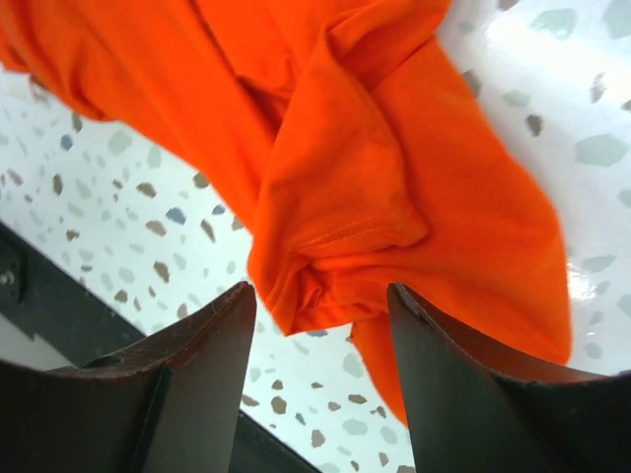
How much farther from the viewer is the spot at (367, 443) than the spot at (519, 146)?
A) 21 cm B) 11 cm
B) 11 cm
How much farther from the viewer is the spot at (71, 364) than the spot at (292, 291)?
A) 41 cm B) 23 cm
B) 23 cm
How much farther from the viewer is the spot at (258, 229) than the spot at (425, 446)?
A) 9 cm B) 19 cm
A) 9 cm
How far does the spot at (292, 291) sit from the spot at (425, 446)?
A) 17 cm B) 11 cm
B) 11 cm
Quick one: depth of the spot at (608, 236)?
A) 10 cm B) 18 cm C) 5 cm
B) 18 cm
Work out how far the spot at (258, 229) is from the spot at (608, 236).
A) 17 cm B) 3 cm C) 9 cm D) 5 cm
A) 17 cm
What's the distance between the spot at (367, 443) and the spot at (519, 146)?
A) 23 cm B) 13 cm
A) 23 cm
